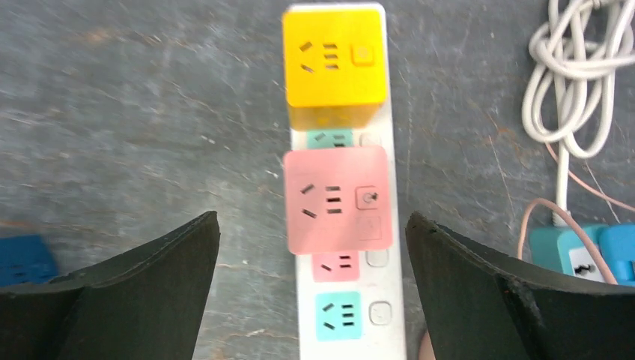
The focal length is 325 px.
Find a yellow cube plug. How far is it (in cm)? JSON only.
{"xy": [335, 56], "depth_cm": 18.9}
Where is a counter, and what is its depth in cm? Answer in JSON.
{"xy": [112, 112], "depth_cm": 27.0}
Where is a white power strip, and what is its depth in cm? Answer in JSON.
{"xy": [378, 307], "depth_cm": 23.5}
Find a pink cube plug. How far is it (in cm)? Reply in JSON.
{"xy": [337, 199], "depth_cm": 18.2}
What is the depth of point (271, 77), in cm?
27.7
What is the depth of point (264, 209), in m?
0.269
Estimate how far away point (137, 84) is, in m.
0.272
